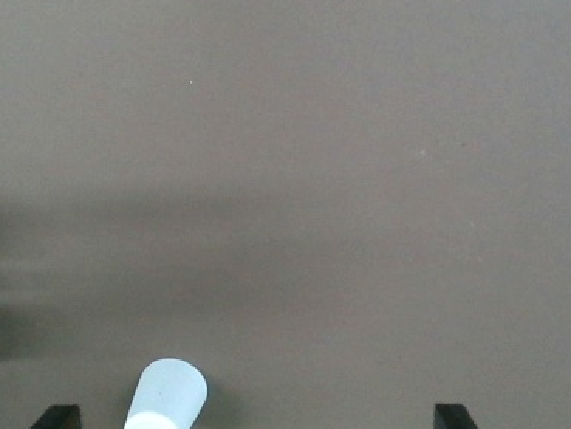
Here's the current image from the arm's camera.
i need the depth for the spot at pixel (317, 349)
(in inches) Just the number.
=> 25.0
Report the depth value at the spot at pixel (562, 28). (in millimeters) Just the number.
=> 513
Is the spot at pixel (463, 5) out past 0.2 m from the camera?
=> yes
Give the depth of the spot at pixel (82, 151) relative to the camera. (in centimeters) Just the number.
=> 58.1
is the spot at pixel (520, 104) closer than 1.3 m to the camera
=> yes
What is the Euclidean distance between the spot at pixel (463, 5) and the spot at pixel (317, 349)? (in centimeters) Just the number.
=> 36.5
